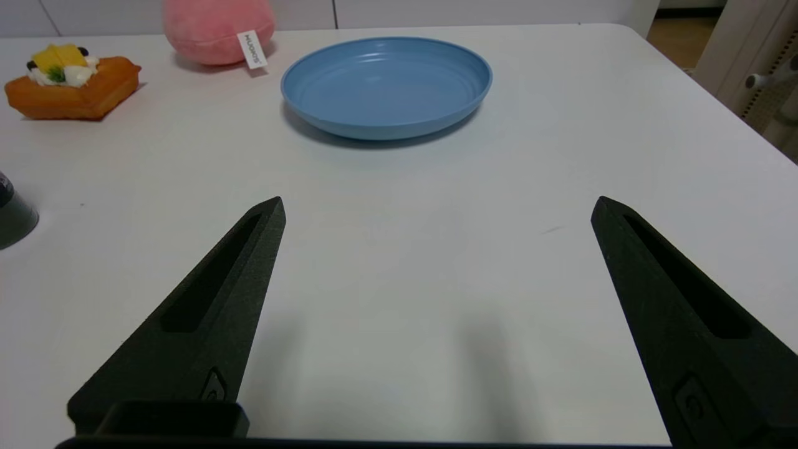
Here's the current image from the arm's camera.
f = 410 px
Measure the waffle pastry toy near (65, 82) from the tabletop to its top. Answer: approx. 2.1 inches
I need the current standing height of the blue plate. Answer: approx. 1.0 inches
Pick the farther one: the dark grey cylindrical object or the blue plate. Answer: the blue plate
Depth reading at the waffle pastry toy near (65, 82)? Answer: approx. 14.7 inches
